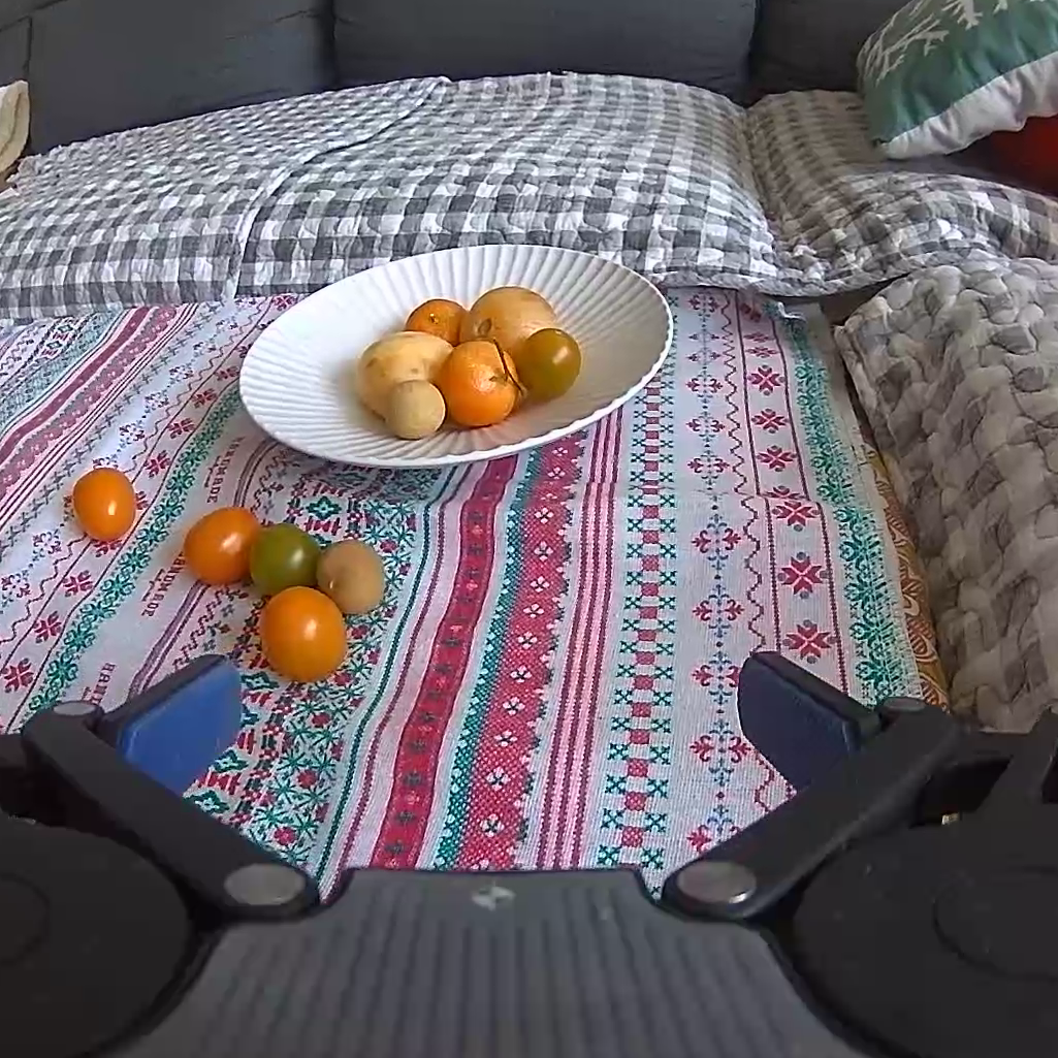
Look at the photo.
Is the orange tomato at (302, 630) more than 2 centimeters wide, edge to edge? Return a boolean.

True

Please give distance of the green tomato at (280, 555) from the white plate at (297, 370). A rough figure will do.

The segment joining the green tomato at (280, 555) and the white plate at (297, 370) has a length of 13 centimeters.

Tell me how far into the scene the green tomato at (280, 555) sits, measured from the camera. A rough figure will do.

The range from the camera to the green tomato at (280, 555) is 29 centimeters.

